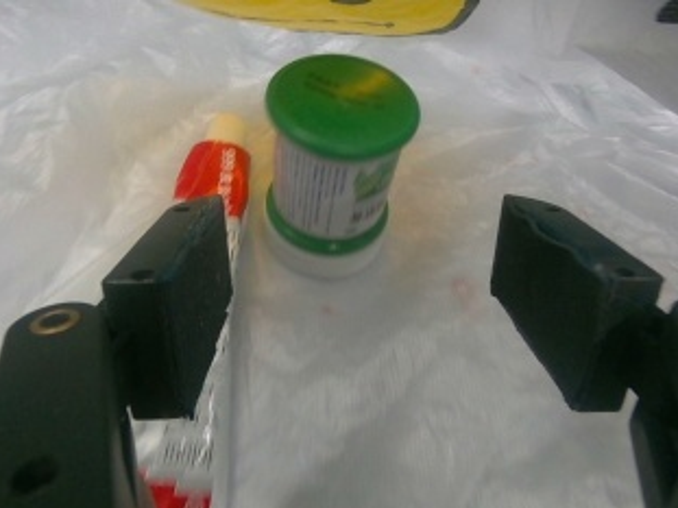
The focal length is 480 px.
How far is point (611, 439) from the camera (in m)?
0.132
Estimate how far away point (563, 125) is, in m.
0.210
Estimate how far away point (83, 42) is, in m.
0.198
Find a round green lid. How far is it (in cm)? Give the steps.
Location: (343, 105)
Opposite edges: (267, 106), (417, 106)
Size in pixels = 417 − 267 = 150 px
True size ≈ 3.9 cm
Distance from the camera = focal length × true size ÷ size in pixels = 480 × 3.9 ÷ 150 = 12.5 cm
